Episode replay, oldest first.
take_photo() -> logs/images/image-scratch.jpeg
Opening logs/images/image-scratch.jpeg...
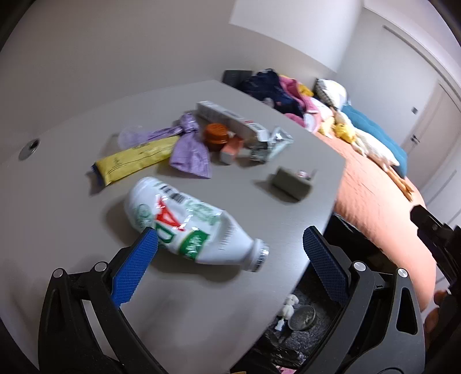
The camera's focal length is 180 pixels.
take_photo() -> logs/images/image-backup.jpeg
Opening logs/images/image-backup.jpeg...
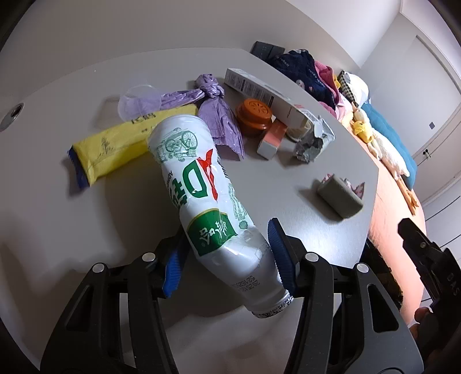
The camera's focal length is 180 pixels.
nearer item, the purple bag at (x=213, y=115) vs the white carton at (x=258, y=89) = The purple bag
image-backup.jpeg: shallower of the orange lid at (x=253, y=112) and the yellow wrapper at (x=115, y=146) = The yellow wrapper
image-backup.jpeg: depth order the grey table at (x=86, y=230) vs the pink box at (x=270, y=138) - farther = The pink box
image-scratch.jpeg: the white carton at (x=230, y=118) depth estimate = 28.3 cm
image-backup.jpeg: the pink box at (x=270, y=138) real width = 1.9 cm
